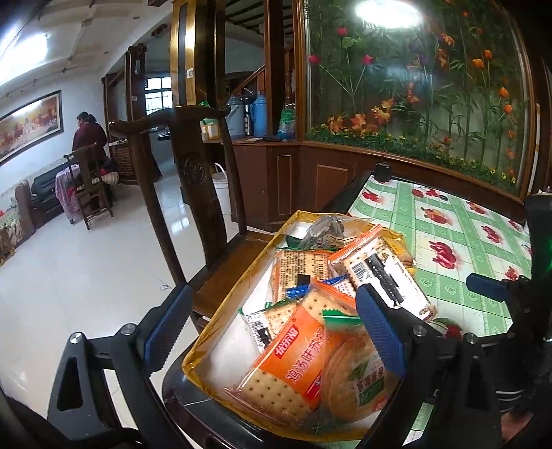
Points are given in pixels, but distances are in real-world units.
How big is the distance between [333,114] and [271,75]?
1.792 ft

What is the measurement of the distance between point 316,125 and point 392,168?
2.004ft

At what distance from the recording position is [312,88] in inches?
49.62

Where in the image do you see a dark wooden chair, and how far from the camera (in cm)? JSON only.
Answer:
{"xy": [193, 166], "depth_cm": 56.9}

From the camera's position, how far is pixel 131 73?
204.9cm

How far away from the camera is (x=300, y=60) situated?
1129mm

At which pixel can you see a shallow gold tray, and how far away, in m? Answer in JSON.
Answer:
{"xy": [238, 290], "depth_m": 0.206}

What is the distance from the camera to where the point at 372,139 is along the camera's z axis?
121.6cm

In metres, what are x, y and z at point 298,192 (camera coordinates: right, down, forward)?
(0.192, -0.278, 1.630)

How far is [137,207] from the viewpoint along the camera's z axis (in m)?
2.316

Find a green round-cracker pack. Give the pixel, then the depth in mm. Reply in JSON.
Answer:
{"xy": [355, 373], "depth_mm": 111}

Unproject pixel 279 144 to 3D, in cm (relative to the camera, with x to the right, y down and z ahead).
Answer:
(4.3, -58.8, 141.5)

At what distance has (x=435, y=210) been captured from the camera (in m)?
0.467

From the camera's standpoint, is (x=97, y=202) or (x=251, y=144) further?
(x=97, y=202)

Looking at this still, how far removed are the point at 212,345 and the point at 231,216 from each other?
1833 mm

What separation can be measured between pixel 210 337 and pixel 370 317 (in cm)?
14.3

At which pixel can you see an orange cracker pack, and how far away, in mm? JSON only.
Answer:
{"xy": [286, 366], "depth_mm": 127}

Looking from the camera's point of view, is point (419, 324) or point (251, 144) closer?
point (419, 324)

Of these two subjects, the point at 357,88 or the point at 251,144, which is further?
the point at 251,144

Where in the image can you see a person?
(88,135)

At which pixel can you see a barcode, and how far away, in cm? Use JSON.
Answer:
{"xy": [360, 273], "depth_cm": 19.7}

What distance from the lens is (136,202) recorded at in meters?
2.463

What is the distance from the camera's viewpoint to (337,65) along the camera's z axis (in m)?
1.079
